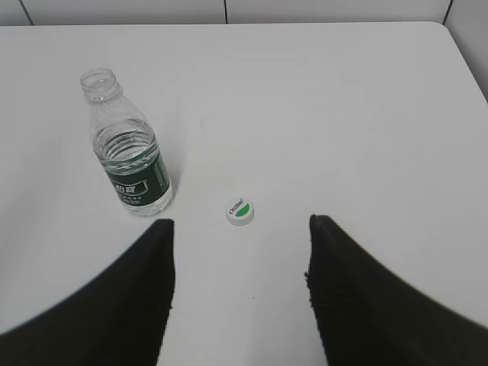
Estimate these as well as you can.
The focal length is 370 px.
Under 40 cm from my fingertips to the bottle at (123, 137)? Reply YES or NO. YES
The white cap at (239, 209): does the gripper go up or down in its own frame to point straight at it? down
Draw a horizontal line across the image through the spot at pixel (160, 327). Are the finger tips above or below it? above
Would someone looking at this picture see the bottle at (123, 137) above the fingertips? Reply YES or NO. YES
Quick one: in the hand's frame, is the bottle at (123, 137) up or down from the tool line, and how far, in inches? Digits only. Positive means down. 1.7
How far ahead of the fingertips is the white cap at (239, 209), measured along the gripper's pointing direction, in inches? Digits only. 9.9
